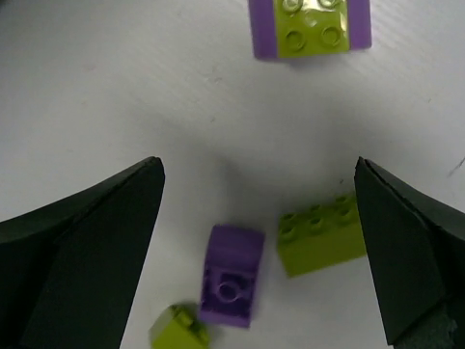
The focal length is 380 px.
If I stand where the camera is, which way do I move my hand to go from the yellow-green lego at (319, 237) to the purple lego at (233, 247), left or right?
left

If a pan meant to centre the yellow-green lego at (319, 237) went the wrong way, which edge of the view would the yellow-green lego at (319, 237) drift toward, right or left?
right

